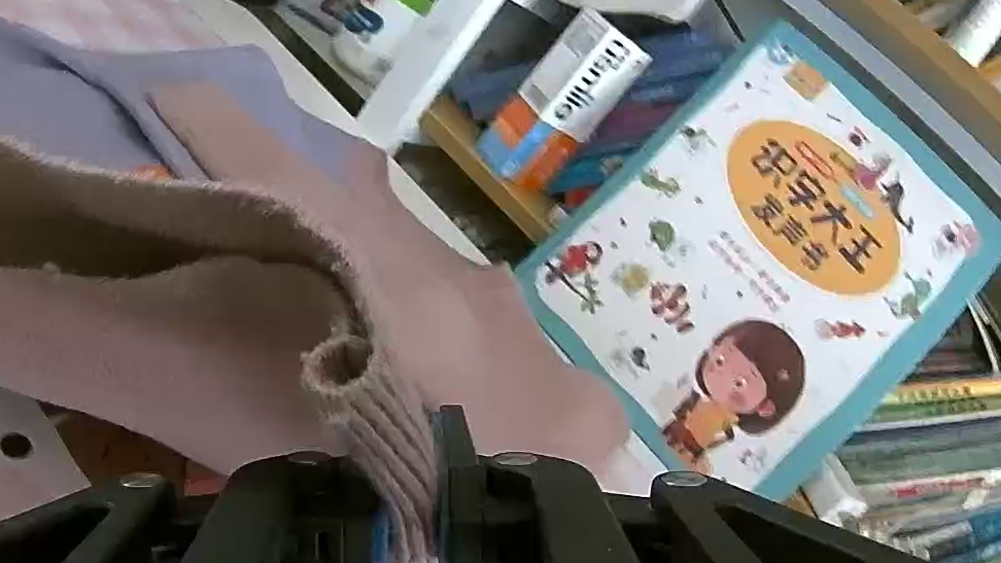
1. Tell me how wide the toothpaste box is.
About 2.6 inches.
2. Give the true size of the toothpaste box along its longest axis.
I'd guess 5.6 inches.
